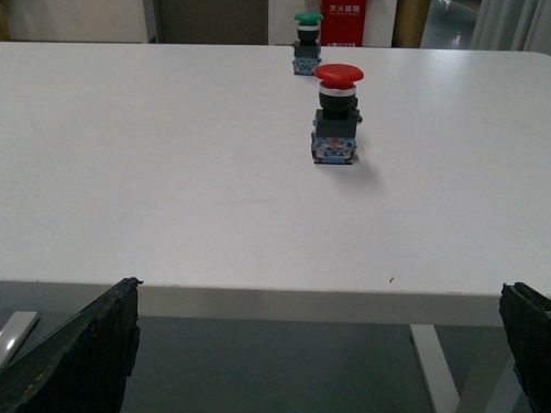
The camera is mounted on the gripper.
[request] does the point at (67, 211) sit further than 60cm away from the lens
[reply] Nope
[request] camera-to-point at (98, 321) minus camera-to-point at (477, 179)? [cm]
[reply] -28
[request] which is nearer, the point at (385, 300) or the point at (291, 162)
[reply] point at (385, 300)
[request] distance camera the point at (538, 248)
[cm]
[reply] 28
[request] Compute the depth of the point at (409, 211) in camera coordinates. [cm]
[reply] 32
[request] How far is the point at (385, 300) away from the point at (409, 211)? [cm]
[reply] 9
